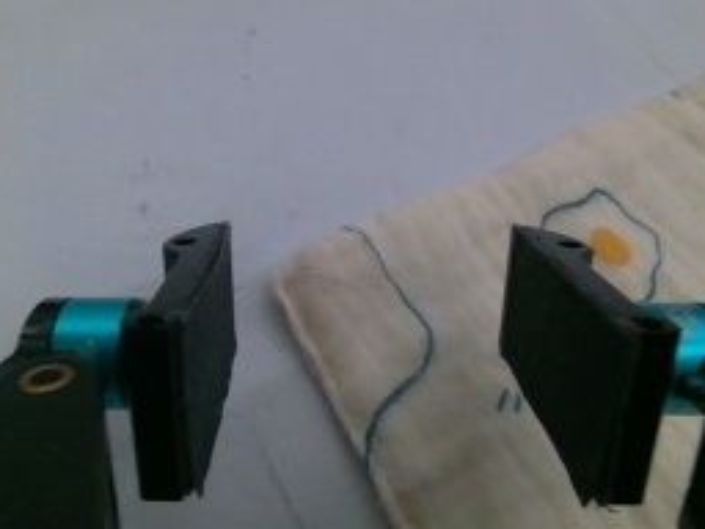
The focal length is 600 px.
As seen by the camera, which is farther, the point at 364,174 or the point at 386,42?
the point at 386,42

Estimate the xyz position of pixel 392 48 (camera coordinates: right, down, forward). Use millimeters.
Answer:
(11, -60, 165)

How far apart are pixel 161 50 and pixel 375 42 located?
0.059 m

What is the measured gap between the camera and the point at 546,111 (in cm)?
16.1

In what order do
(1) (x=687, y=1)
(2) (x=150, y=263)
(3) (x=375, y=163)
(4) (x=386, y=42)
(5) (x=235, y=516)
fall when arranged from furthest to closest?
(1) (x=687, y=1), (4) (x=386, y=42), (3) (x=375, y=163), (2) (x=150, y=263), (5) (x=235, y=516)

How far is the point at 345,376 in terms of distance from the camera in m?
0.118

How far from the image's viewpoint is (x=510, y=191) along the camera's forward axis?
0.146 metres

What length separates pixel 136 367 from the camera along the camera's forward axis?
0.223ft

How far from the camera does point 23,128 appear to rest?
136 mm

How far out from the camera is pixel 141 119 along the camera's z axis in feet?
0.464

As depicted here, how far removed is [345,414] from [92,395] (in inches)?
2.39

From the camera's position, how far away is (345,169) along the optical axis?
0.467 ft

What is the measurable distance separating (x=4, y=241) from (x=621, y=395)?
0.385 feet

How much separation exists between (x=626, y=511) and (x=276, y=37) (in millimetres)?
137

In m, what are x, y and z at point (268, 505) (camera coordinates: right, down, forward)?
(-0.015, 0.042, 0.105)

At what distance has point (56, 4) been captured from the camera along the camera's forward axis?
0.516 ft

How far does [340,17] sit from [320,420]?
0.114 meters

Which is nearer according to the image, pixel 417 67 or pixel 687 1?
pixel 417 67

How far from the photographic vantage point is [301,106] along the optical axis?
0.151 m

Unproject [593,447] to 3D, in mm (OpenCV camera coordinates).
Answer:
(29, 22, 74)

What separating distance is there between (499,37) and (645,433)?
0.440 feet

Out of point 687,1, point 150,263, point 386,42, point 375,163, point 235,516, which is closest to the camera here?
point 235,516

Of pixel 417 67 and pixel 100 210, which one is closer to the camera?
pixel 100 210
